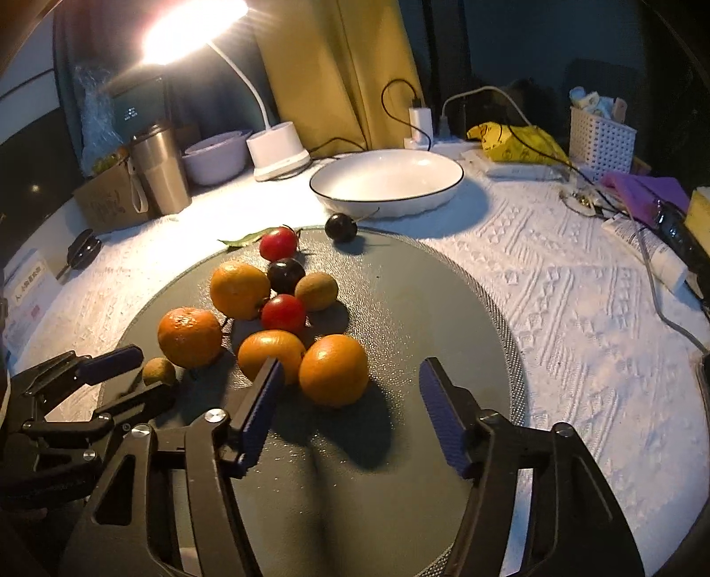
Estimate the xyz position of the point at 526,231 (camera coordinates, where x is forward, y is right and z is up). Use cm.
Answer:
(22.1, 16.7, 5.7)

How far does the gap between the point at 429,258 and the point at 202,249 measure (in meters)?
0.25

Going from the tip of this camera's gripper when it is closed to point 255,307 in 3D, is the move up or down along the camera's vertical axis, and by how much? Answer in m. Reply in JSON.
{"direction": "up", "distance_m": 0.025}

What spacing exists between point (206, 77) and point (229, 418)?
2.123ft

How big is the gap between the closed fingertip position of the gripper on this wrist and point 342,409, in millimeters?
25

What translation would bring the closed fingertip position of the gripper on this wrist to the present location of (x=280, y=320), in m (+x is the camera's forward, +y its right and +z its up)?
(0.029, -0.044, 0.018)

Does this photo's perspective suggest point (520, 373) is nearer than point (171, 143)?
Yes

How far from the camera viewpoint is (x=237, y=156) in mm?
431

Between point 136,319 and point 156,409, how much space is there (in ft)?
0.44

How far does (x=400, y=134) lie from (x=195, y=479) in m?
0.51

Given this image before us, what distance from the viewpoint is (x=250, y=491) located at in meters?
0.10

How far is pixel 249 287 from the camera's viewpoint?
0.17 meters

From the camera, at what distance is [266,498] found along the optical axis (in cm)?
9.8

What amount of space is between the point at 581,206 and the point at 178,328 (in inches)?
16.47

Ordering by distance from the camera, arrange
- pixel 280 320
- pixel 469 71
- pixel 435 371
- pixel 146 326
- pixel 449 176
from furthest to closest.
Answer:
pixel 469 71
pixel 449 176
pixel 146 326
pixel 280 320
pixel 435 371

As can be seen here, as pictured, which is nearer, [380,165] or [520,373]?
[520,373]

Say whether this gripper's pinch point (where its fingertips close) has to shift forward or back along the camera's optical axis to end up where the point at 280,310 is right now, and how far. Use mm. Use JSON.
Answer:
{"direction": "forward", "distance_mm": 30}

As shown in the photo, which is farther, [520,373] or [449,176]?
[449,176]

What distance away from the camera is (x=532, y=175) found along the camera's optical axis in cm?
29.8

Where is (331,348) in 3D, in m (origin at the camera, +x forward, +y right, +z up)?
(0.123, -0.009, -0.027)

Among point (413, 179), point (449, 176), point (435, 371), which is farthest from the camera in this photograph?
point (413, 179)

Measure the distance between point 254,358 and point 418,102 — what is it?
446 millimetres

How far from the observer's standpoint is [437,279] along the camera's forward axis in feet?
0.62

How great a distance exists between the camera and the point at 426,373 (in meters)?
0.10

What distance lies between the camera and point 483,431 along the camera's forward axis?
6.6 cm

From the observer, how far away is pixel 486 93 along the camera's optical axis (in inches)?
12.09

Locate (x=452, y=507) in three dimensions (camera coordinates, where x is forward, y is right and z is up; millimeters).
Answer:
(85, 44, -95)
